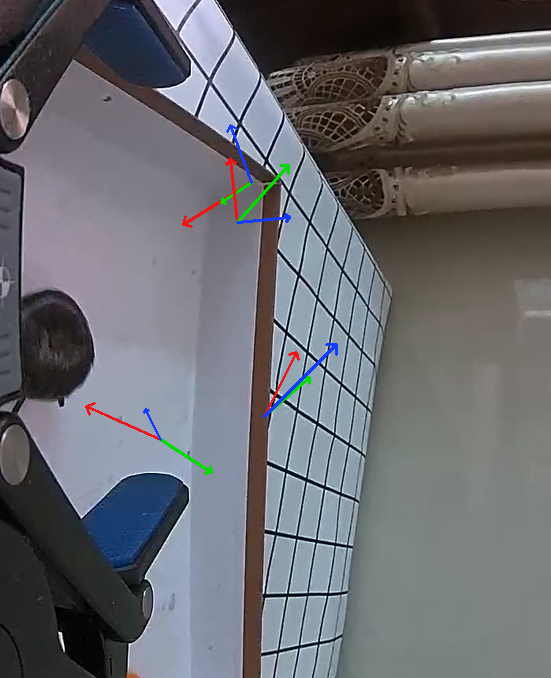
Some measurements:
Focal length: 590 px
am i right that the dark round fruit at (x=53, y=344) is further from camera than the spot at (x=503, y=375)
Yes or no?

No.

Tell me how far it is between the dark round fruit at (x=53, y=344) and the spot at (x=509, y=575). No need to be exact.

Roughly 487 mm.

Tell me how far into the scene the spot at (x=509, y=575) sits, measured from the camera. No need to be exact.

Roughly 507 mm.

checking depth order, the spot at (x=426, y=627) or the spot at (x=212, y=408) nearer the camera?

The spot at (x=212, y=408).

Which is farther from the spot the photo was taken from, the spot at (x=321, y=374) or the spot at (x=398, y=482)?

The spot at (x=398, y=482).

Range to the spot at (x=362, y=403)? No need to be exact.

Roughly 578 mm.

